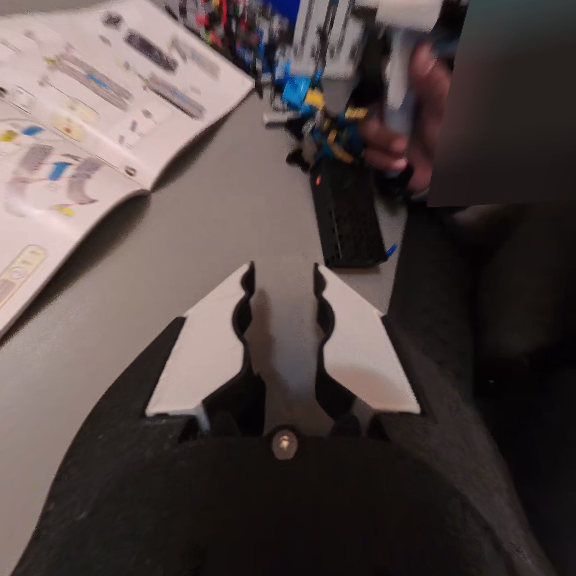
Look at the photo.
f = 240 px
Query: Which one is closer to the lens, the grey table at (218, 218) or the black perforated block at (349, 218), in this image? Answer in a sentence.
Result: It looks like the grey table is nearer.
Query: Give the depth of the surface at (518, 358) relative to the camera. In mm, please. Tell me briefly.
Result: Around 221 millimeters.
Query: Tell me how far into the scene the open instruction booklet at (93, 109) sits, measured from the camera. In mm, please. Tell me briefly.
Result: 164 millimeters.
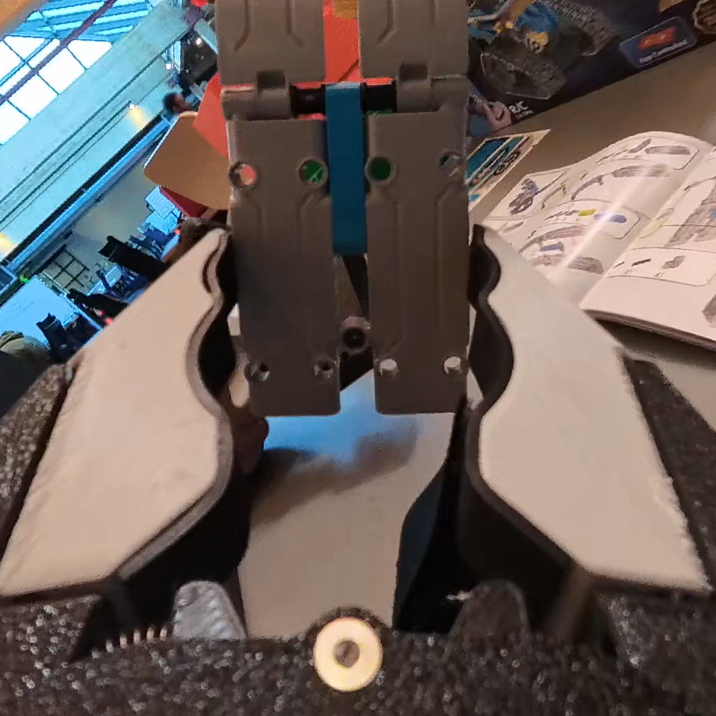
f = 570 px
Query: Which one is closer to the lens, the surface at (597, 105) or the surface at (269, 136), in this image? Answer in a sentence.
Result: It looks like the surface at (269, 136) is nearer.
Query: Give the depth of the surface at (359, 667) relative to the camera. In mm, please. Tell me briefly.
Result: Around 56 millimeters.
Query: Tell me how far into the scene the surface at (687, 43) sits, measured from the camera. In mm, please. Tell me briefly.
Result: 397 millimeters.
